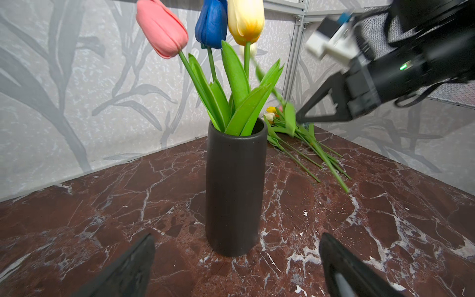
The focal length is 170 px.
Query: Can the hand, opened 18 centimeters, get around the black vase at [236, 154]? True or false?
Result: true
Query: What's the length of the vector from the black vase at [236, 154] to the yellow tulip at [245, 10] (centimetres)?
Result: 12.7 centimeters
Query: Give me the range from the camera to the stem at [213, 73]. In centimetres, please.
Result: 19.4 centimeters
Query: Estimate, in the real 3D scene, the distance from the stem at [213, 73] to the pink tulip at [162, 27]. In centimetres, please.
Result: 6.4 centimeters
Query: Find the depth of the blue tulip at [211, 25]. In centimetres, please.
Result: 16.7 centimeters
